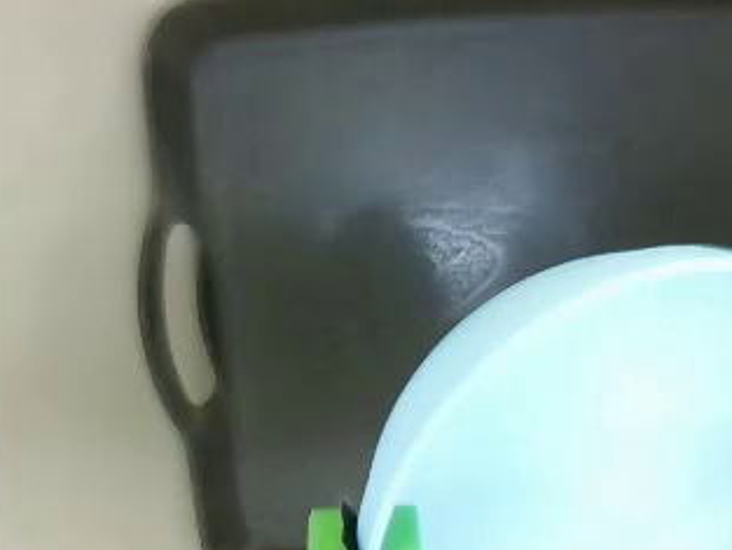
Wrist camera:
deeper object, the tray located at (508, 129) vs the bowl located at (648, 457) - The tray
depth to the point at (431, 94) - 40 cm
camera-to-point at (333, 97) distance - 39 cm
